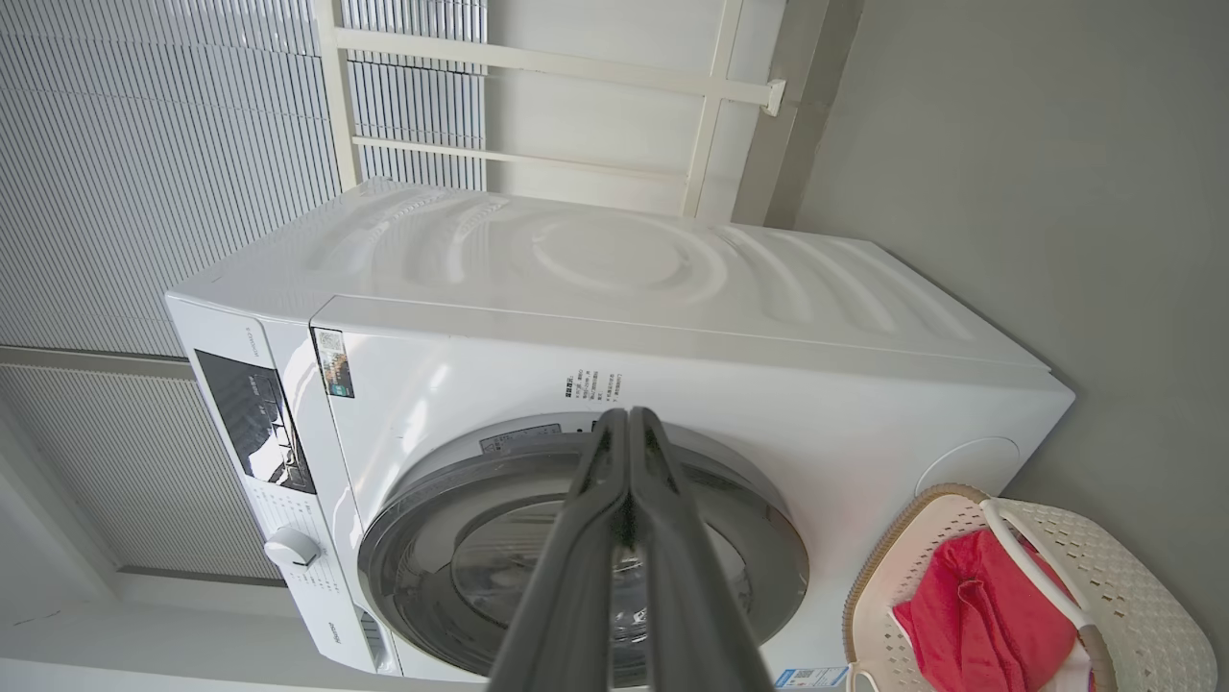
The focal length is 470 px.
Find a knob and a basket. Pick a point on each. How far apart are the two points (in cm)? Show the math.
Knob: pixel (292, 549), depth ~ 52.2 cm
Basket: pixel (1124, 608), depth ~ 31.3 cm
Gap in the image plane ~ 72.4 cm
Depth gap = 52.2 - 31.3 = 20.9 cm
Distance = sqrt(gap in the image plane**2 + depth gap**2) = sqrt(72.4**2 + 20.9**2) = 75.4 cm
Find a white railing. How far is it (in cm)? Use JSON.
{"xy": [569, 63], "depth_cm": 106.6}
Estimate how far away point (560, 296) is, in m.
0.48
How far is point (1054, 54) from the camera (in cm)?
50.7
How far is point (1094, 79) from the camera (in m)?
0.46
